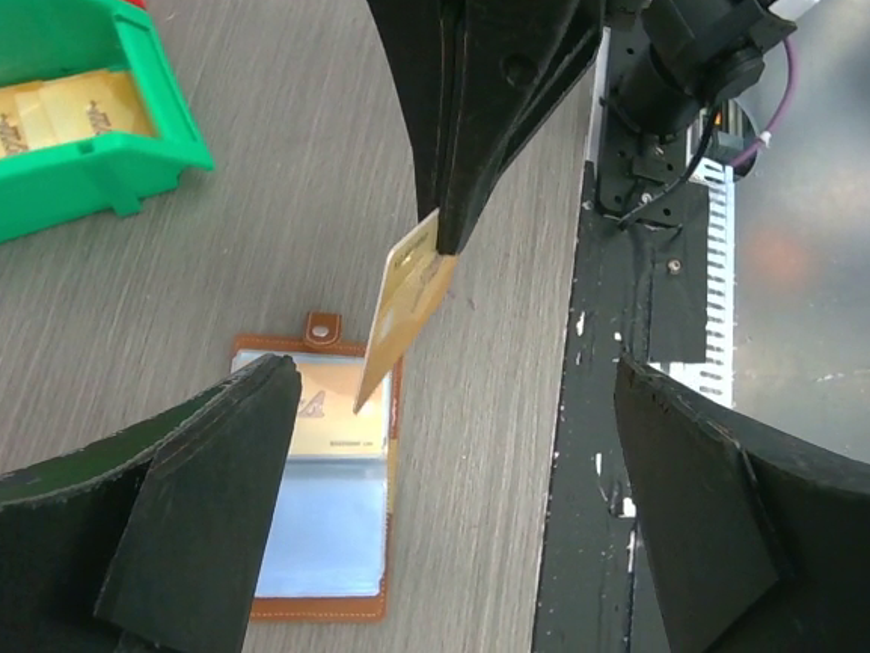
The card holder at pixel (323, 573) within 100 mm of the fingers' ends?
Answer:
No
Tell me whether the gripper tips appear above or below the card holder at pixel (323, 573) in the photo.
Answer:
Above
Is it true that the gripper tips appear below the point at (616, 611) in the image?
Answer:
No
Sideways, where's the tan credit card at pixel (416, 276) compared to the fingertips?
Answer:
Left by 11 mm
